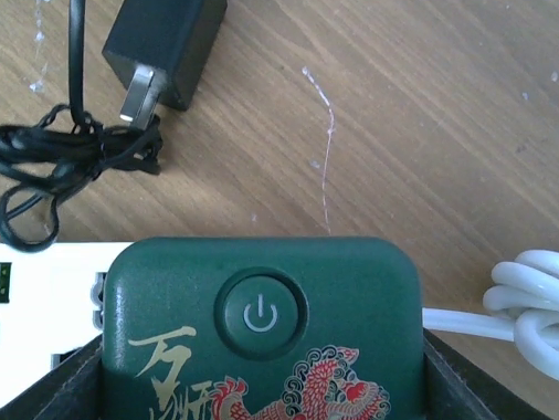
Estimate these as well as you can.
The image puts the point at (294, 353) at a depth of 0.073 m.
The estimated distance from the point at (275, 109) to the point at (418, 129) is 0.055 m.
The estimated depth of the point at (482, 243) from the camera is 0.163 m.
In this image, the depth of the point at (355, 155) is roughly 0.165 m.
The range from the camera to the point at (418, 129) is 0.168 m.
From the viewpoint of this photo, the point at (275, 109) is 0.166 m away.
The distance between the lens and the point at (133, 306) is 0.073 m.
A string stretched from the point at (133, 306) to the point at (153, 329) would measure 0.005 m.
